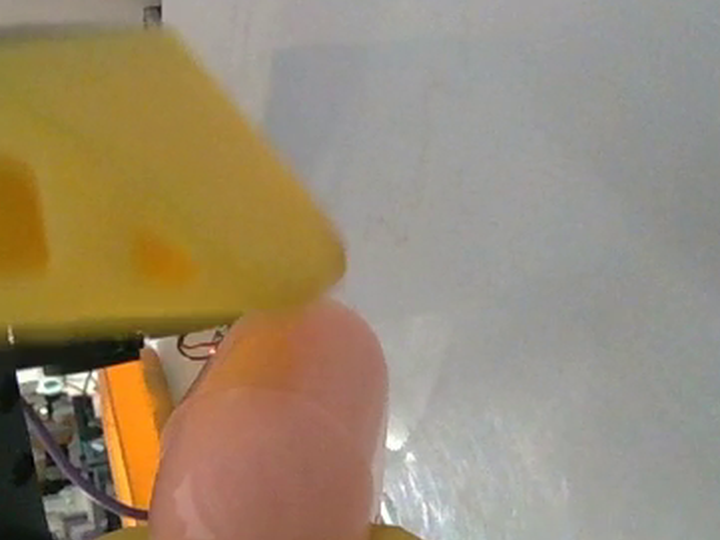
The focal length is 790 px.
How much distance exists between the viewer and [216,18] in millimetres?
470

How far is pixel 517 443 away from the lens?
0.231m

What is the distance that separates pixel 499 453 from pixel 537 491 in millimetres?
19

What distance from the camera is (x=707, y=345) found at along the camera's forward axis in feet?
0.542

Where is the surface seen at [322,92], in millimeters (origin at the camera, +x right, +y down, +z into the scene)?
(-16, -74, 330)

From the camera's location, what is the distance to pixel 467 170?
0.236 metres

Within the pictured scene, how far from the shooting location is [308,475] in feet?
0.227

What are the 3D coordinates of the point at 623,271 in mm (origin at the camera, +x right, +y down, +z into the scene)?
(58, 1, 184)

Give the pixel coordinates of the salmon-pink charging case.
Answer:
(276, 453)

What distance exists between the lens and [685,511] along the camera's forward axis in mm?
176

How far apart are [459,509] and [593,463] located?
3.05 inches

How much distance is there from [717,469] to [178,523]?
0.133 meters

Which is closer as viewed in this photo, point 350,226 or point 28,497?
point 28,497

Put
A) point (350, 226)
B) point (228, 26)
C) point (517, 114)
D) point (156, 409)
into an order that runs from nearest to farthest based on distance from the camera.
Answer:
point (517, 114)
point (350, 226)
point (228, 26)
point (156, 409)

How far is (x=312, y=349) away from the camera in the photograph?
3.18 inches

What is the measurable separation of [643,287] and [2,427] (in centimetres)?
13.5

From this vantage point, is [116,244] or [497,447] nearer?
[116,244]

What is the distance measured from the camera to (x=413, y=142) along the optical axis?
0.863 feet
